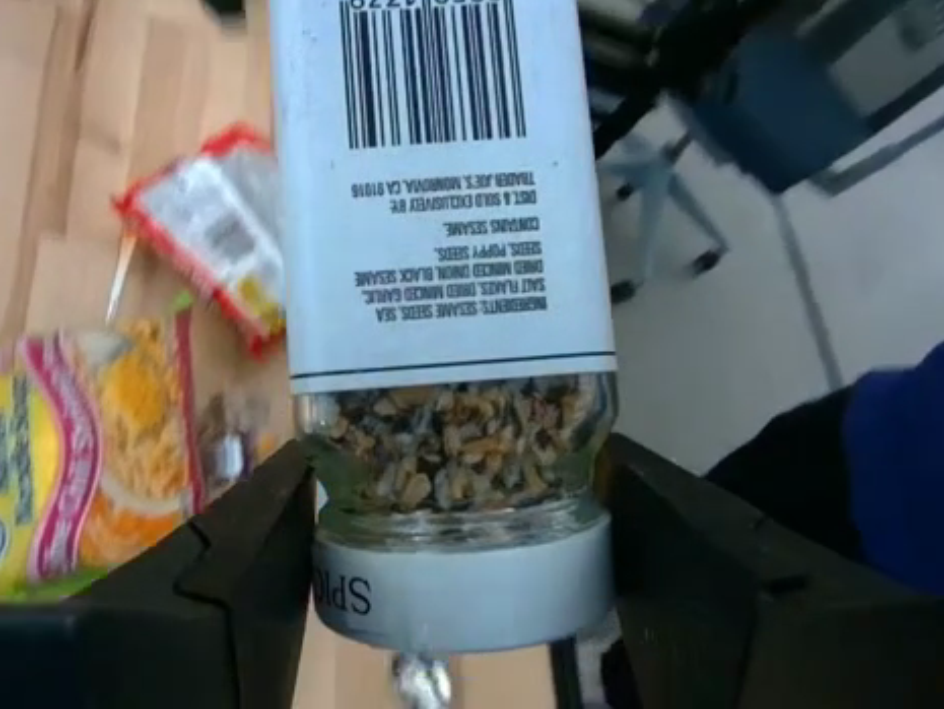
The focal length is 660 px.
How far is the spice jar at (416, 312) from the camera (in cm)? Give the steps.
Physical size ≈ 4.0 cm
Edges: (289, 319), (607, 302)
Apparent size = √((607 - 289)² + (319 - 302)²) = 318 px
Distance from the camera = focal length × physical size / apparent size = 660 × 4.0 / 318 = 8.3 cm
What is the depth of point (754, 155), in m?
1.384
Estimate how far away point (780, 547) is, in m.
0.068
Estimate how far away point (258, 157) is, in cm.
42.1
